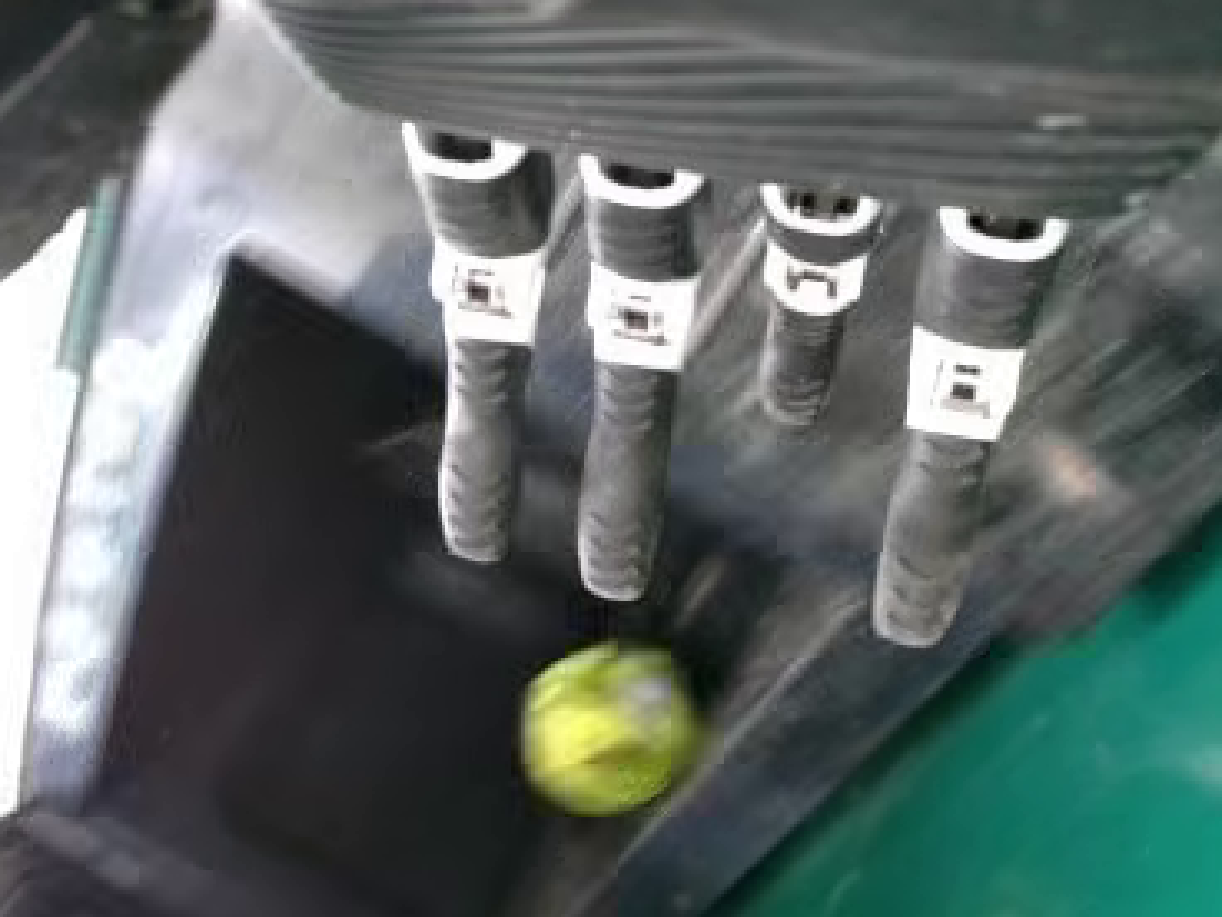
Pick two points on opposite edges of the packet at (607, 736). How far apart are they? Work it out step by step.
True size ≈ 5.8 cm
Opposite edges: (576, 653), (636, 811)
Size in the image = sqrt((636 - 576)^2 + (811 - 653)^2) = 169 px
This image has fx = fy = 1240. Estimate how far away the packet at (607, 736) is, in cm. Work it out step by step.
Depth = focal length * true size / size in the image = 1240 * 5.8 / 169 = 42.6 cm
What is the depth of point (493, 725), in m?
0.59
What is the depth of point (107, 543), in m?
0.35
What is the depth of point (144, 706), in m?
0.44
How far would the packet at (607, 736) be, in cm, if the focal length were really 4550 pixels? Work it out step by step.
Depth = focal length * true size / size in the image = 4550 * 5.8 / 169 = 156.2 cm
